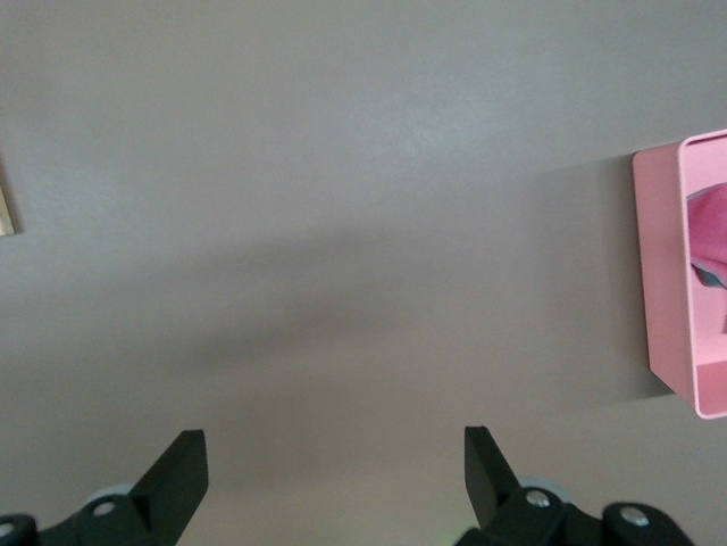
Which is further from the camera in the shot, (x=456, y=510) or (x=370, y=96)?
(x=456, y=510)

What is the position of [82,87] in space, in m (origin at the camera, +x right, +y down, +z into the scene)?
(-0.350, -0.231, 0.537)

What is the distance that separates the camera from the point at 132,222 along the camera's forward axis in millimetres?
571

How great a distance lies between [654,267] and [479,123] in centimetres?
28.0

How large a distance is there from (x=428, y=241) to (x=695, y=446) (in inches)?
19.18

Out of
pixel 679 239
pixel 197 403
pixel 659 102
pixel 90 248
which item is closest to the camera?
pixel 679 239

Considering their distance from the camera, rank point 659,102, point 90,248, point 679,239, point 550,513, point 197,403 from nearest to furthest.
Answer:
1. point 550,513
2. point 679,239
3. point 659,102
4. point 90,248
5. point 197,403

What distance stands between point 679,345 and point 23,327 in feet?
2.792

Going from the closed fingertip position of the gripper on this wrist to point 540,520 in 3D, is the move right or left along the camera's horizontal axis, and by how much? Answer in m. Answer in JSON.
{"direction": "right", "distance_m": 0.050}

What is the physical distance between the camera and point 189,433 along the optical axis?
15.2cm

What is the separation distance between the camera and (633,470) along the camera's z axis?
0.630 meters

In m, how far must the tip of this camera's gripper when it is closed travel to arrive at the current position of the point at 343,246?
0.420

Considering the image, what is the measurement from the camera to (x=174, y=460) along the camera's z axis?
12.8 cm

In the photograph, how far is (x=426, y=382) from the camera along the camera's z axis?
608 millimetres

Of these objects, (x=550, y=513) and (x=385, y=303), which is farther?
(x=385, y=303)

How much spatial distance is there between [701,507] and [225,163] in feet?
2.722

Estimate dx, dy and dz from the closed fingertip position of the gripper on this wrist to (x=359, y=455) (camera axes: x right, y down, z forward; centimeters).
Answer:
(0.1, 20.1, 46.9)

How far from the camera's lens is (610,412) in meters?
0.613

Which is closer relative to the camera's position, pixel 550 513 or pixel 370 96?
pixel 550 513

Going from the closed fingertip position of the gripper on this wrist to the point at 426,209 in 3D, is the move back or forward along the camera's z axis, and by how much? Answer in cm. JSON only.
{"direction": "forward", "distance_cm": 39.7}

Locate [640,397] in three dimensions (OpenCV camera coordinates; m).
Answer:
(0.382, 0.171, 0.608)

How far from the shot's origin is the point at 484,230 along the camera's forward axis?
0.565m

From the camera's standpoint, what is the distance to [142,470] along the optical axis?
25.35 inches

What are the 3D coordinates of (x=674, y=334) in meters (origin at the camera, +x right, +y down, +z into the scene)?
(0.371, 0.073, 0.525)

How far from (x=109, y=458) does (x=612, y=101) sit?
2.751 feet

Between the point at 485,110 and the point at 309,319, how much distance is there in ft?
1.136

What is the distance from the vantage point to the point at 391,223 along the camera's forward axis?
56.5 cm
